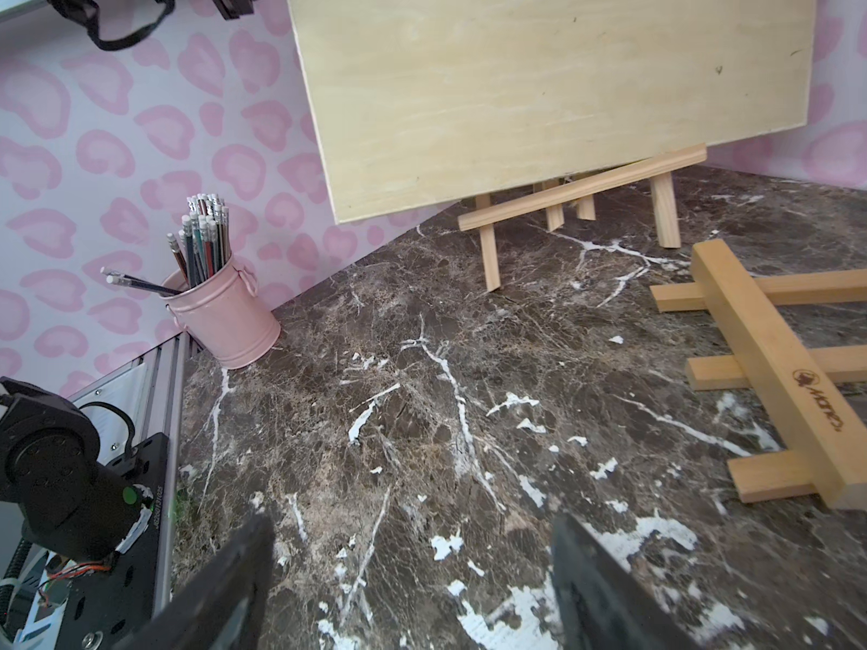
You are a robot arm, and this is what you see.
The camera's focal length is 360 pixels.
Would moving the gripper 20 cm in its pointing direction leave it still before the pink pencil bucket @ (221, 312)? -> Yes.
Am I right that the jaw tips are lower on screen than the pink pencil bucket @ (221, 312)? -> Yes.
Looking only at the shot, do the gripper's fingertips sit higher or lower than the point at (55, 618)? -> Higher.
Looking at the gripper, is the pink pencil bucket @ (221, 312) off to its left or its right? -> Left.
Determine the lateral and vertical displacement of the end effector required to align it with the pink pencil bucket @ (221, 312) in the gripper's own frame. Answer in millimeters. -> 221 mm to the left, 89 mm down.
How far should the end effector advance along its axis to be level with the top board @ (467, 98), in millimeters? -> ~316 mm.
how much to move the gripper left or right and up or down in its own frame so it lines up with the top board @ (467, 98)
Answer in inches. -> 2.0 in to the right, 4.5 in up.
